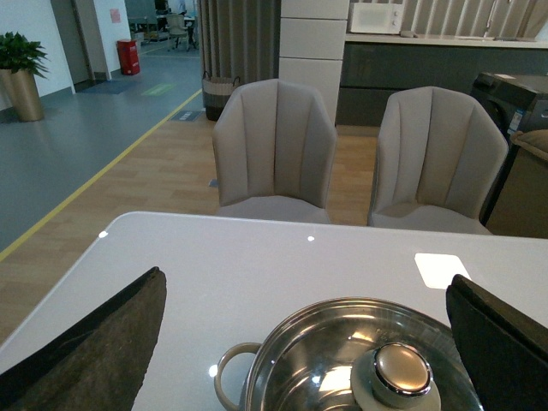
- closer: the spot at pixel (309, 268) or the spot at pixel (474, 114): The spot at pixel (309, 268).
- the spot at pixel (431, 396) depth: 26.7 cm.
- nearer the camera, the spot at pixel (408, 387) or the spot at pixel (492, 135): The spot at pixel (408, 387).
